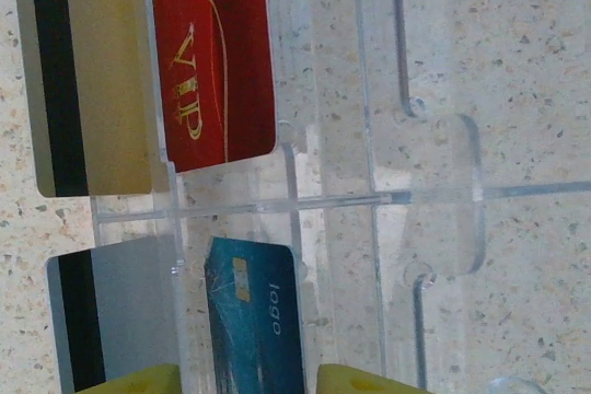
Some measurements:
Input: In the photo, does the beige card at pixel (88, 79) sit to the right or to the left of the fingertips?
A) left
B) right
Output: A
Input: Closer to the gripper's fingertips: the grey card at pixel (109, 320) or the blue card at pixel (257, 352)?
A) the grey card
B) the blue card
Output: B
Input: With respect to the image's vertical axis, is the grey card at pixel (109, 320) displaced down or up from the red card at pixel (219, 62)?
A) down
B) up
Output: A
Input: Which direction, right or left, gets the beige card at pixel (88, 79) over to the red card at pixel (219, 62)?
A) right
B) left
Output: A
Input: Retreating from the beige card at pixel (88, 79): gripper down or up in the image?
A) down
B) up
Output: A
